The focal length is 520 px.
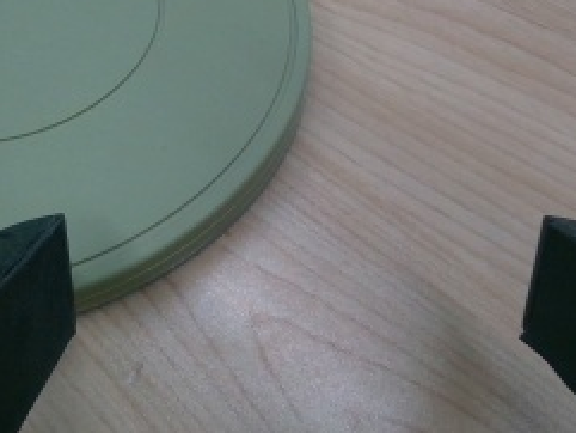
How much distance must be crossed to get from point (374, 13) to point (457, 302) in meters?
0.093

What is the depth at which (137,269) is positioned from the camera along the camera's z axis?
10.7cm

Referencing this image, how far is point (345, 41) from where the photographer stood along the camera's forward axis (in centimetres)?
15.5

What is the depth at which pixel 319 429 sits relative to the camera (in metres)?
0.104

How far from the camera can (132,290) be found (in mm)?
112

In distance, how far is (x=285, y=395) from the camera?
4.19 inches

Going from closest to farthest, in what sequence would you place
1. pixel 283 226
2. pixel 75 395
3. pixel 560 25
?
pixel 75 395, pixel 283 226, pixel 560 25

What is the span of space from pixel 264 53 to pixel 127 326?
0.075 m

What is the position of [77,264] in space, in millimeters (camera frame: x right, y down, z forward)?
(-43, 10, 104)

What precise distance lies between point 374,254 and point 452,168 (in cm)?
3.4

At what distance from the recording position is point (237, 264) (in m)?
0.119

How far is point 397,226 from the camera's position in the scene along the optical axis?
0.128m

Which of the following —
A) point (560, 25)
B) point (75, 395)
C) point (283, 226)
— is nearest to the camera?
point (75, 395)

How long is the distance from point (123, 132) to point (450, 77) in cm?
9.4

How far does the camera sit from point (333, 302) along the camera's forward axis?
0.384 ft

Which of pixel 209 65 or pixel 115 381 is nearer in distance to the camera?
pixel 115 381

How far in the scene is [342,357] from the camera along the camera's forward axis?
0.111m

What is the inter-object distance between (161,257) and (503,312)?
3.02 inches

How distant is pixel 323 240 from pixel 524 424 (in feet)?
0.183

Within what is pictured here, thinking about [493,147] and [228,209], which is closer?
[228,209]

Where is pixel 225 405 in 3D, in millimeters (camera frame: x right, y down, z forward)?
(-13, 38, 104)

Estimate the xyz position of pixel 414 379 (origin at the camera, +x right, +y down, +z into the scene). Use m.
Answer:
(0.026, 0.034, 0.111)
